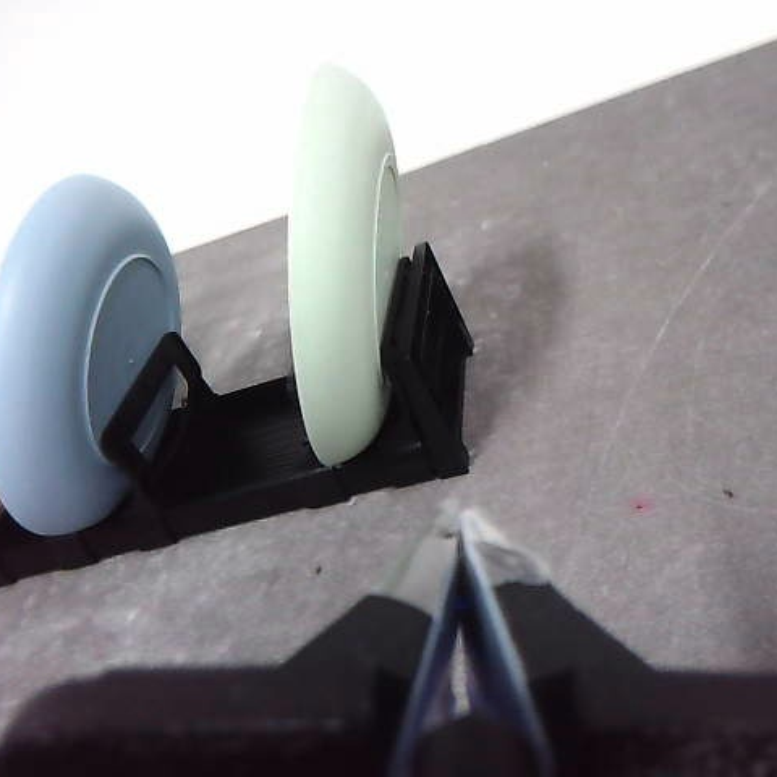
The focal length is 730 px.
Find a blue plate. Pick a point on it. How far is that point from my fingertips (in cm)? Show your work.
Where the fingertips would meet: at (460, 527), depth ≈ 13.4 cm
Blue plate: at (83, 303), depth ≈ 34.7 cm
Ahead = object depth - fingertip depth = 34.7 - 13.4 = 21.3 cm
Right of the fingertips ≈ -17.9 cm
Down from the fingertips ≈ -6.5 cm
Straight-line distance = √(ahead² + right² + down²) = √(21.3² + (-17.9)² + (-6.5)²) = 28.6 cm
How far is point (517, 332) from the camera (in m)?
0.46
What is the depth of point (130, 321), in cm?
40.6
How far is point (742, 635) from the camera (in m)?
0.26
